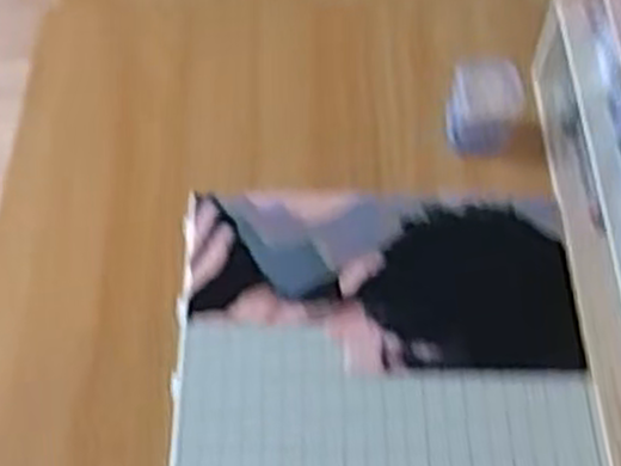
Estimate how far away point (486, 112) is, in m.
0.718
